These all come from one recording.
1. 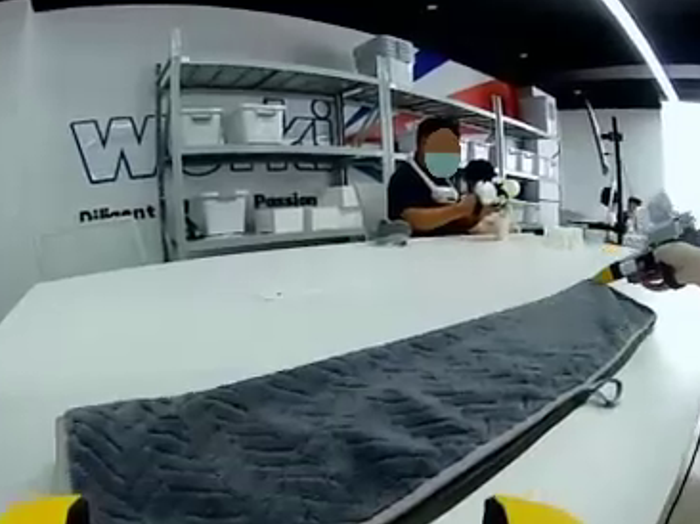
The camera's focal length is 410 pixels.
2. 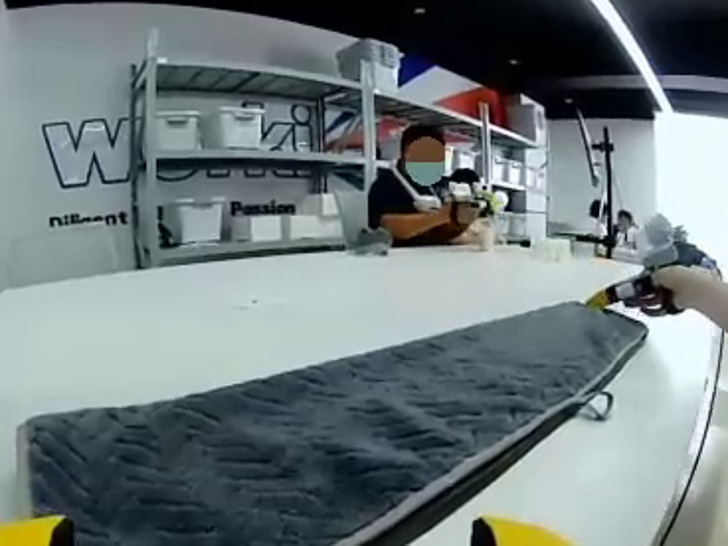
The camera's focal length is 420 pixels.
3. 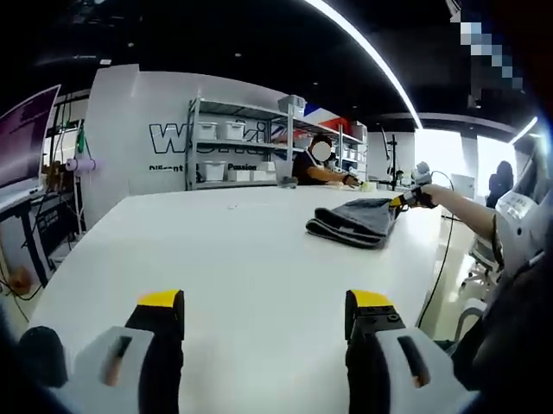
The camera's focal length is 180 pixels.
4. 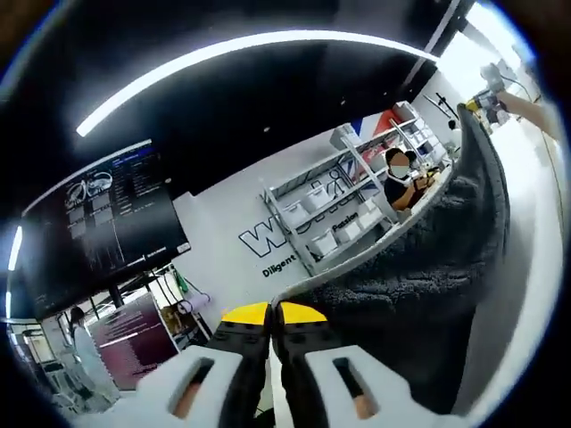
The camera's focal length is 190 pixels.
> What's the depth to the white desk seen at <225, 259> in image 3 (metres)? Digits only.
0.27
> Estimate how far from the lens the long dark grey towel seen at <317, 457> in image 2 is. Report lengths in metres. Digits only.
0.21
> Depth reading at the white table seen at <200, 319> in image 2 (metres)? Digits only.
0.55
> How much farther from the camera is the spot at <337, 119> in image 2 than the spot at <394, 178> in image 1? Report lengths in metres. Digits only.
1.50
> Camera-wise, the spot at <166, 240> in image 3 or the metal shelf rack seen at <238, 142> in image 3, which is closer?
spot at <166, 240> in image 3
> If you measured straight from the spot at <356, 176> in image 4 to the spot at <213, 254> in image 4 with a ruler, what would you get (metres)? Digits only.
2.70
